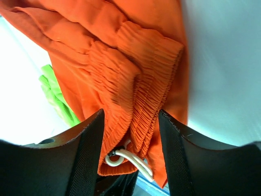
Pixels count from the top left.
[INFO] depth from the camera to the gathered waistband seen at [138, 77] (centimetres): 14.6
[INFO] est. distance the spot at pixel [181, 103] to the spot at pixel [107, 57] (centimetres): 8.1
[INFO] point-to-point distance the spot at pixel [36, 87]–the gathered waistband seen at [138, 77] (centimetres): 79.2
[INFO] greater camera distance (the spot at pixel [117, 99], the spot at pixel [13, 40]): spot at pixel [13, 40]
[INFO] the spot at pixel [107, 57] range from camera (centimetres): 15.0
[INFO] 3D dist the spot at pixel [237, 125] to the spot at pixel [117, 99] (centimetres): 10.6
